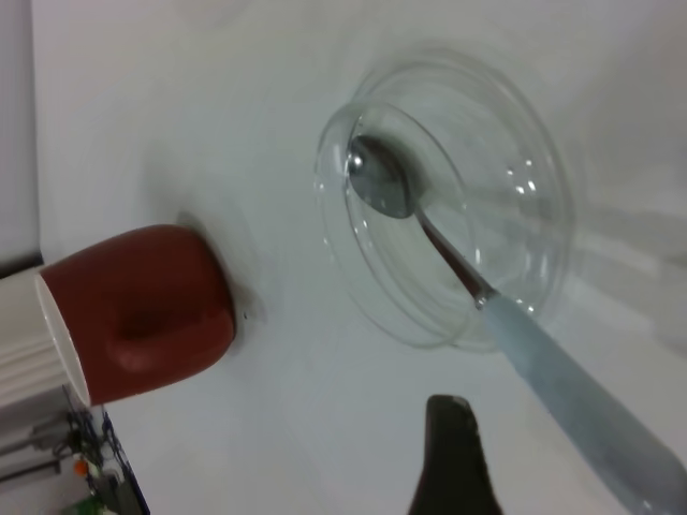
**Question:** how much deeper in the frame is the spot at <294, 53> than the spot at <494, 85>
Round it.
**Answer:** about 7 centimeters

**Question:** Determine whether the spot at <578, 303> is positioned at a distance of less than 30 centimeters from the camera.
**Answer:** yes

**Question:** Give the depth of the spot at <605, 113> relative to the camera. Round it.
**Answer:** about 15 centimeters

**Question:** Range to the spot at <657, 387>? Round it.
**Answer:** about 16 centimeters

**Question:** Tell me the distance from the viewpoint to the spot at <341, 134>. Round it.
**Answer:** about 23 centimeters

**Question:** What depth does the camera see the spot at <106, 398> at? Round it.
**Answer:** about 35 centimeters

**Question:** Distance of the spot at <605, 113> relative to the spot at <578, 303>? Round it.
**Answer:** about 5 centimeters

